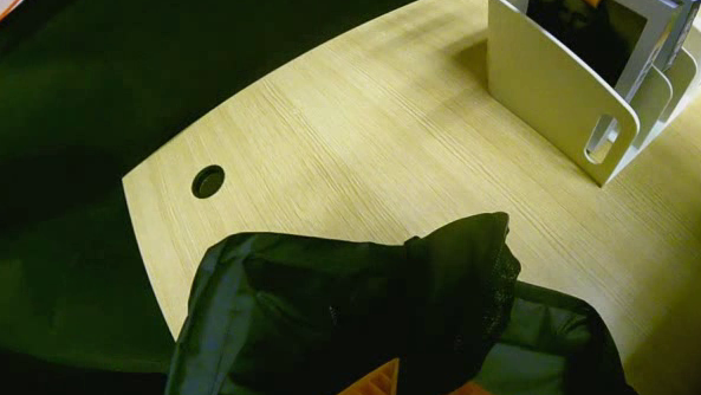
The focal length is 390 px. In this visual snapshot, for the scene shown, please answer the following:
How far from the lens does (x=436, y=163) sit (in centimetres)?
45.1

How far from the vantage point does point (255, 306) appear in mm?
335

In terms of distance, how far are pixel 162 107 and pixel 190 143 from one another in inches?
3.38

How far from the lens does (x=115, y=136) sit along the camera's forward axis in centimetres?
49.4

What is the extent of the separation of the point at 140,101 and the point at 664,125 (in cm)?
76.0

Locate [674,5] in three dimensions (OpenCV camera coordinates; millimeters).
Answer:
(251, -188, 182)

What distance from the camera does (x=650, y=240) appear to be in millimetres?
337

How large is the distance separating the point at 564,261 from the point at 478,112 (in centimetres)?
24.8

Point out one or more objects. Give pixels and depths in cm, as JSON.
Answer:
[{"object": "white bookshelf", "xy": [549, 88], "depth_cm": 36.3}, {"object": "wooden table", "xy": [383, 129], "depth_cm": 49.3}, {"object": "black schoolbag", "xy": [289, 306], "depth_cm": 33.2}]

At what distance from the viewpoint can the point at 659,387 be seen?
256 millimetres

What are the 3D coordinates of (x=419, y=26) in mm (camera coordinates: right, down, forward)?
(108, -336, 584)

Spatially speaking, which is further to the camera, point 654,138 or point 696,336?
point 654,138

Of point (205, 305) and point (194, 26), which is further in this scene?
point (194, 26)

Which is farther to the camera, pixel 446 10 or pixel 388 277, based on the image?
pixel 446 10

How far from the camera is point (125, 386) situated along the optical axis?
0.58 metres

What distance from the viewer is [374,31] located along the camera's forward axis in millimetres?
600

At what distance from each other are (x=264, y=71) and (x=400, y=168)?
0.31m

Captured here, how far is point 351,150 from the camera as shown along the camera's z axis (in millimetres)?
488
